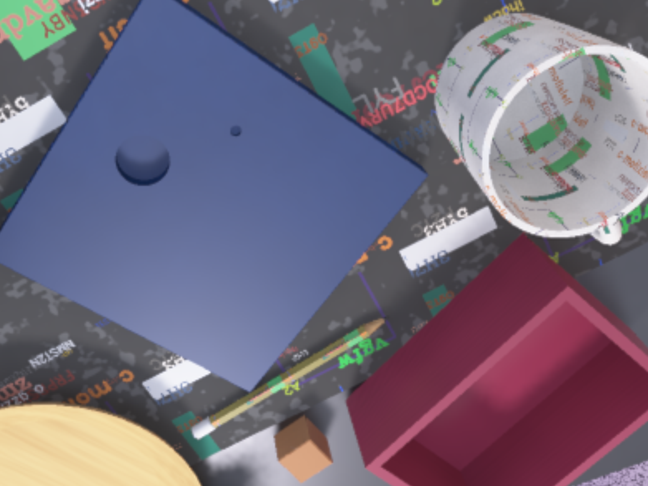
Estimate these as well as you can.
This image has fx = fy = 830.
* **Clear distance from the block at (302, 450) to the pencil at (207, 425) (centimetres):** 3.0
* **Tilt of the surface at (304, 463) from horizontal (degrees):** 0
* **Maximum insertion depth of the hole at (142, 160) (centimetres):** 0.8
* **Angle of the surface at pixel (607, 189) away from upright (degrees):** 2
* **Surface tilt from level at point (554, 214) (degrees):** 88
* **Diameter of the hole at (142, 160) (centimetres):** 2.7
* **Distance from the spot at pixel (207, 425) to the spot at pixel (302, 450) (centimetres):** 6.0
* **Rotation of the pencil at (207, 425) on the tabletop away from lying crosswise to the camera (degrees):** 32
